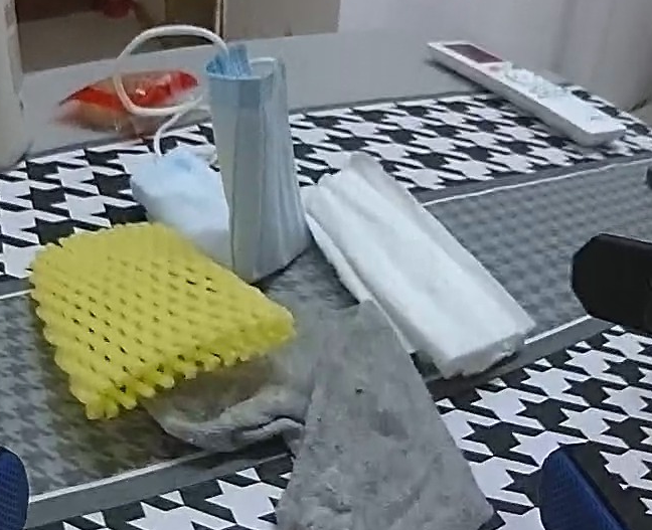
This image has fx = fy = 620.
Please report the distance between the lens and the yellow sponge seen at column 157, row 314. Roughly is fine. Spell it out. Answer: Seven inches.
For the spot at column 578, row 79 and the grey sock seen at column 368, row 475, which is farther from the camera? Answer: The spot at column 578, row 79.
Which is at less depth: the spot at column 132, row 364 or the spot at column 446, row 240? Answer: The spot at column 132, row 364.
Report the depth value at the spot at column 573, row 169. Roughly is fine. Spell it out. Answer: Fifteen inches.
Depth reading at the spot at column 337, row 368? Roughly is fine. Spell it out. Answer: Eight inches.
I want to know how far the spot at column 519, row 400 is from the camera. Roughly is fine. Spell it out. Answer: Nine inches.
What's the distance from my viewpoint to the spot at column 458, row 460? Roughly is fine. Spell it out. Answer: Seven inches.
